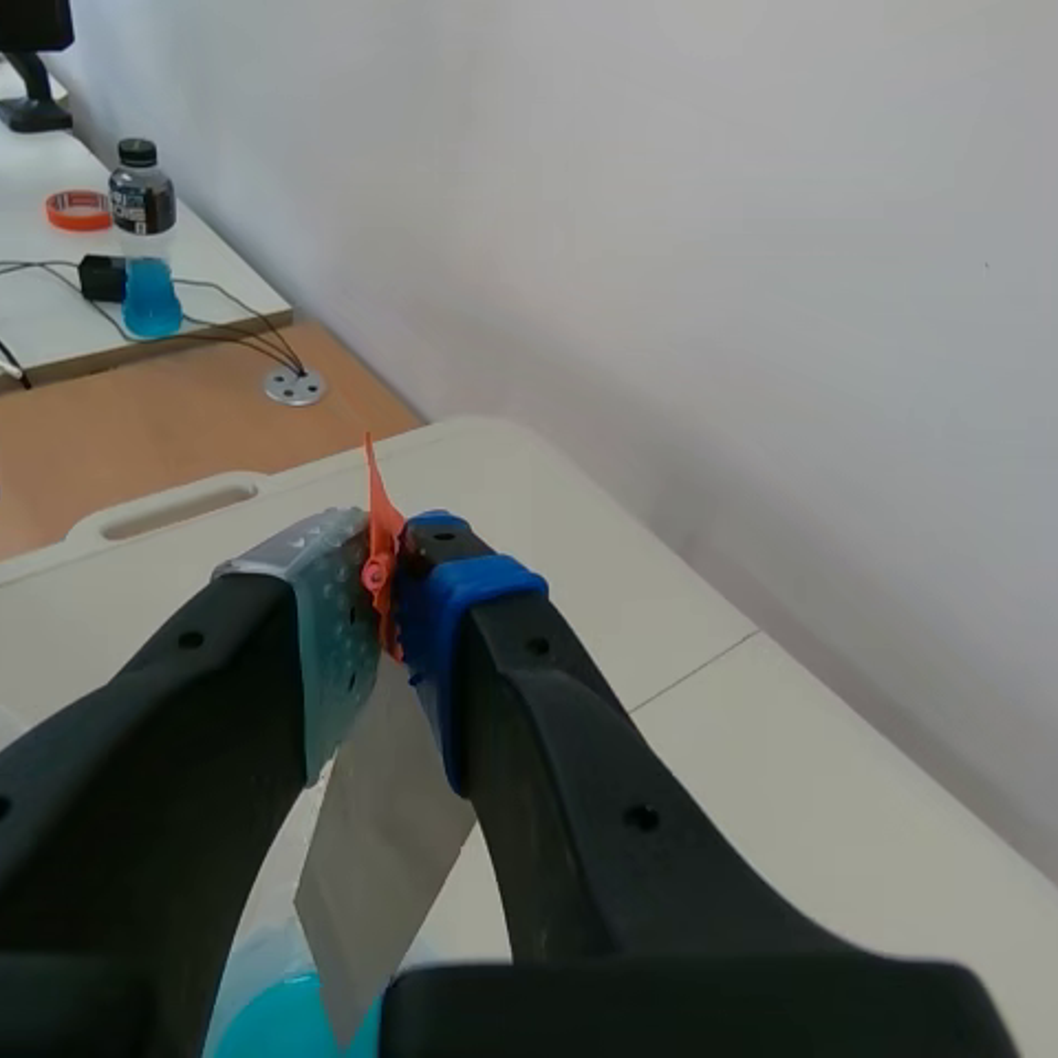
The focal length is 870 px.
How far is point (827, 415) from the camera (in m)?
0.616
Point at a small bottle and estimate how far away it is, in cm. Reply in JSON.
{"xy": [139, 188], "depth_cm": 91.5}
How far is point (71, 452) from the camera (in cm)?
88.9
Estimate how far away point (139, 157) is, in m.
0.909
